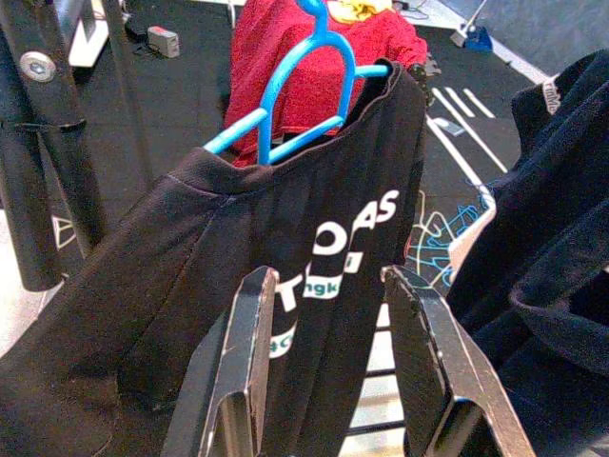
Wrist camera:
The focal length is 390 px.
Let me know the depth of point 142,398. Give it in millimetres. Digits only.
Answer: 179
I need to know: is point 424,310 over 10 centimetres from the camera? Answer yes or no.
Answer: no
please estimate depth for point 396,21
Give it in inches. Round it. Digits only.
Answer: 51
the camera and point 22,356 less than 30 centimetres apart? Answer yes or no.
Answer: yes
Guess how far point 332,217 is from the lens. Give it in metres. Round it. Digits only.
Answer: 0.29
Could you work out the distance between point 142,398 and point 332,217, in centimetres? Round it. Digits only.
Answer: 17
